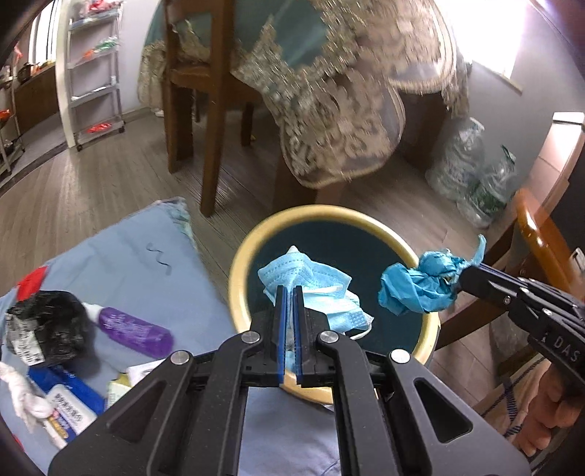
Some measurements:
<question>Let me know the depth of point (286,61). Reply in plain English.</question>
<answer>25.3 centimeters from the camera.</answer>
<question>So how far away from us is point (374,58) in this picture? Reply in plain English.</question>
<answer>Estimated at 17.8 centimeters.</answer>
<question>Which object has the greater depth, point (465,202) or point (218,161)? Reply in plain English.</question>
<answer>Point (465,202) is deeper.</answer>
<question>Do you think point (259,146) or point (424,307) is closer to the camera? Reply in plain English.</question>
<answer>Looks like point (424,307).</answer>
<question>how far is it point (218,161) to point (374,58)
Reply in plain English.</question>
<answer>They're about 44.4 centimeters apart.</answer>
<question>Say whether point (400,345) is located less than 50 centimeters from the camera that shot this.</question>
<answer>Yes.</answer>
